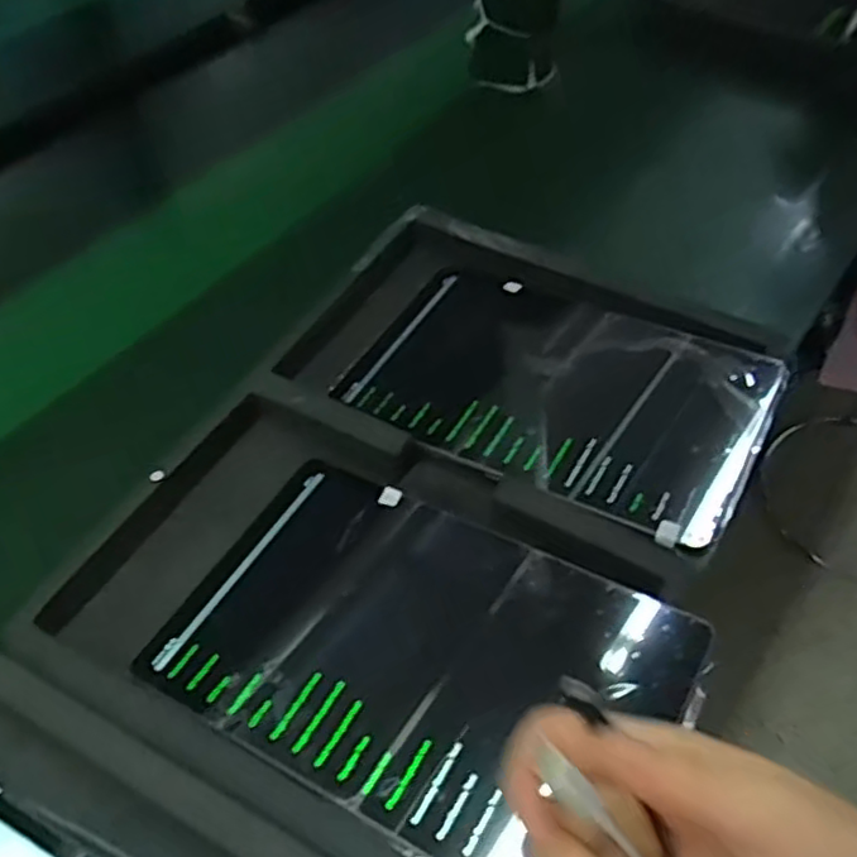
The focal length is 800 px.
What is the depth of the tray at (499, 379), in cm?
52.9
